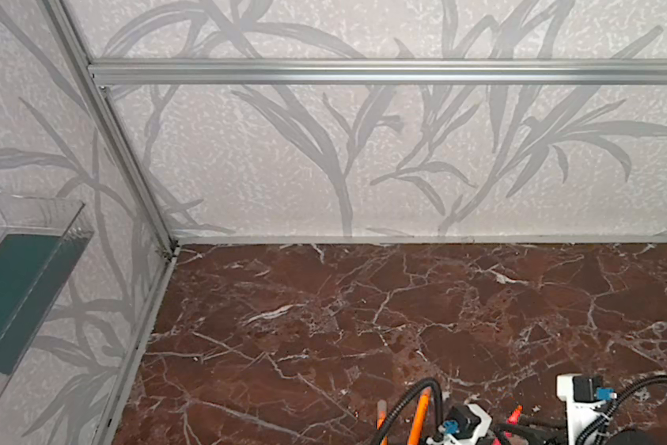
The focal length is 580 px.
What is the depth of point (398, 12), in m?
0.92
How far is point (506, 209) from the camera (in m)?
1.23
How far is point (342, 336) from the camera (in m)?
1.08
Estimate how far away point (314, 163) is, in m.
1.13
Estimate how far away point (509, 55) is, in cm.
97.2
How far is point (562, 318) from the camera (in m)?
1.11
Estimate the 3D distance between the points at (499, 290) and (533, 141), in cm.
29.3
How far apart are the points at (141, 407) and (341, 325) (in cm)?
37.0
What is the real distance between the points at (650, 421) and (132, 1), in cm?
106.2
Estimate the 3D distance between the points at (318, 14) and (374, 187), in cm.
35.0
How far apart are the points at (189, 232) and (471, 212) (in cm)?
61.1
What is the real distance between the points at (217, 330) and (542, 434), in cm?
67.2
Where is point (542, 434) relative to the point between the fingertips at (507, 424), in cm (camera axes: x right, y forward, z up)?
2.9, -8.3, 0.7
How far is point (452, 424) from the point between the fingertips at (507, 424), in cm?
13.8
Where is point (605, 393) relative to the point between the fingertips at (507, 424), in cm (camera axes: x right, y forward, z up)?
9.9, -9.8, 5.7
